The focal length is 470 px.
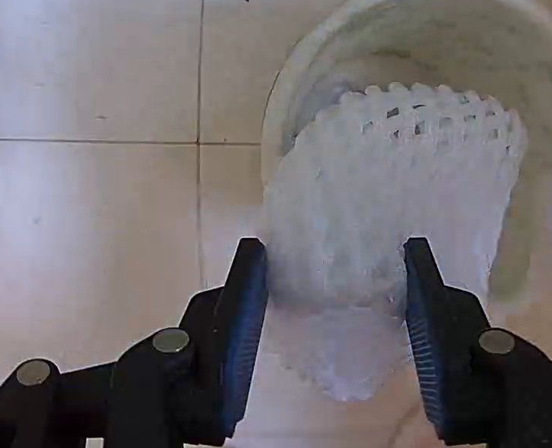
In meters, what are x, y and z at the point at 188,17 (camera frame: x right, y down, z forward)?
(-0.071, -0.155, 0.335)

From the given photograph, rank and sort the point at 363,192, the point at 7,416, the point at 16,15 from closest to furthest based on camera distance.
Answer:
the point at 7,416
the point at 363,192
the point at 16,15

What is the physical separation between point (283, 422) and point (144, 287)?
0.534 ft

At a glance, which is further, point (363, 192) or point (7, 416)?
point (363, 192)

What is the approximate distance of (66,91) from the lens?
1.110 ft

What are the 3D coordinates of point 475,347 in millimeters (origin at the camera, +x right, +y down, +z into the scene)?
(35, 24, 79)

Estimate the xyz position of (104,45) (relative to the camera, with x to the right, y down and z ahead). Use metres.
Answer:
(-0.138, -0.133, 0.333)

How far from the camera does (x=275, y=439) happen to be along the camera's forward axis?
1.276ft

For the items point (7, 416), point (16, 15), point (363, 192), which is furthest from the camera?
point (16, 15)

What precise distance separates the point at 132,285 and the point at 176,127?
5.16 inches

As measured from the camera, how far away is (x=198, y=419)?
7.5 cm

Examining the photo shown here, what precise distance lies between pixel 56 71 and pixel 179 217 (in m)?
0.154

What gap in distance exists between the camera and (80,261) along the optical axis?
0.366 metres

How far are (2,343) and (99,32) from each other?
0.288 metres

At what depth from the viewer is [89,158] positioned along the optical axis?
1.147ft

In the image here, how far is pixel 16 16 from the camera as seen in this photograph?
0.327 meters

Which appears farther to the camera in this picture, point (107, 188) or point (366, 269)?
point (107, 188)

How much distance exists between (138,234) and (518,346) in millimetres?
324

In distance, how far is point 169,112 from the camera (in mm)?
343

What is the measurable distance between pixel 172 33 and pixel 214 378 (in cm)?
31.3

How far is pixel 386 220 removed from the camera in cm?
13.2

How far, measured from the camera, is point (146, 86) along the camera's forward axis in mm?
339
